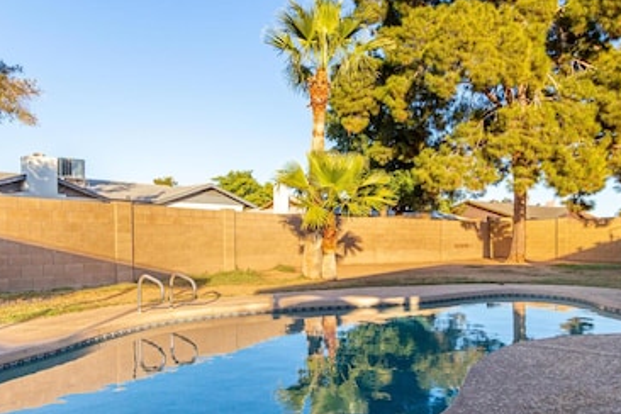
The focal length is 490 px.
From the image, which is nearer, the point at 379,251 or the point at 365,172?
the point at 365,172

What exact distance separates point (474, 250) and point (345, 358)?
47.3 ft

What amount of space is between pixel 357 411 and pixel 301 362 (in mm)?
1734

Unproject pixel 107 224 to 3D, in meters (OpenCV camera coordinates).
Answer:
(-4.27, 0.39, 10.81)

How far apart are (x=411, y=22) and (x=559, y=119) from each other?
574 cm

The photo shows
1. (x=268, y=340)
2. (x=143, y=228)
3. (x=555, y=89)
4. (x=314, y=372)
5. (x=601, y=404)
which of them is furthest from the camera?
(x=555, y=89)

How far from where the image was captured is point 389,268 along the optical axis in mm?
15701

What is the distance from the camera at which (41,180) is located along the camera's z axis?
17484mm

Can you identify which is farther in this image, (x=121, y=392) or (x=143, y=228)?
(x=143, y=228)

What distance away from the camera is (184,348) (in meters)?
6.57

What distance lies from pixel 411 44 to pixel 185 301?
11.6 meters

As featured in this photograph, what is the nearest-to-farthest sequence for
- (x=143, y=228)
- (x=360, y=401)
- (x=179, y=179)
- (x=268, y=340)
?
(x=360, y=401)
(x=268, y=340)
(x=143, y=228)
(x=179, y=179)

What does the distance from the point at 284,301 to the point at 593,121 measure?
1210 centimetres

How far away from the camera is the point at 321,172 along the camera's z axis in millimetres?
11296

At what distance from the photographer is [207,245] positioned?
12845 millimetres

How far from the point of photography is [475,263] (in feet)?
56.9

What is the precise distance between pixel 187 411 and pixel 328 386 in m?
1.47

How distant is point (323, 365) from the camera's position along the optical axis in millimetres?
5909

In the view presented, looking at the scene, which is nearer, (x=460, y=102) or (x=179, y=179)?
(x=460, y=102)

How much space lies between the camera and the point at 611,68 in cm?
1547

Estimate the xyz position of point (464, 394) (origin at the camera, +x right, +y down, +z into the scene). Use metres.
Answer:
(1.21, 1.47, 3.76)

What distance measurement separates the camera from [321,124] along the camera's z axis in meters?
12.4

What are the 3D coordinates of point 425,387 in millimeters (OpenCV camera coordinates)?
(1187, 1856, 4952)
